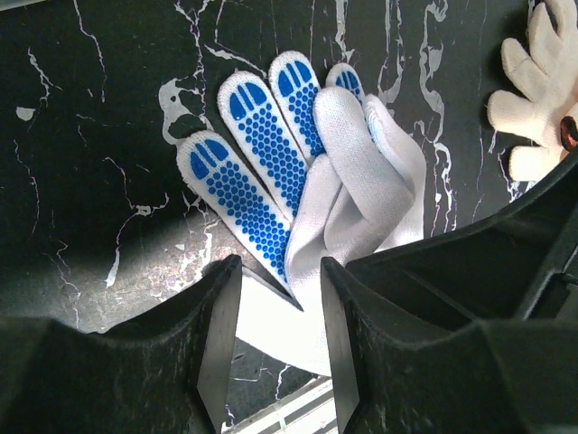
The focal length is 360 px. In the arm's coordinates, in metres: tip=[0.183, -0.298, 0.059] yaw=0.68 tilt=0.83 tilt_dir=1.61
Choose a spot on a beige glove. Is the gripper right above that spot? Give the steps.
Beige glove: at (545, 76)
Where the gripper would land: (236, 239)
Error right in the picture ≈ 0.275 m
Error up in the picture ≈ 0.100 m
Picture right, in the arm's axes = (cos(yaw), sin(yaw)) = (cos(0.68), sin(0.68)) = (0.778, 0.629)
Picture up, in the arm's axes = (-sin(yaw), cos(yaw)) = (-0.629, 0.778)
Move = error right × picture right + error up × picture up = 0.275 × (0.778, 0.629) + 0.100 × (-0.629, 0.778) = (0.151, 0.251) m
New position = tip + move = (0.183, -0.298) + (0.151, 0.251) = (0.334, -0.047) m
Distance to move = √(0.151² + 0.251²) = 0.293 m
Lined up (within 0.02 m)? 0.293 ≥ 0.02, so no
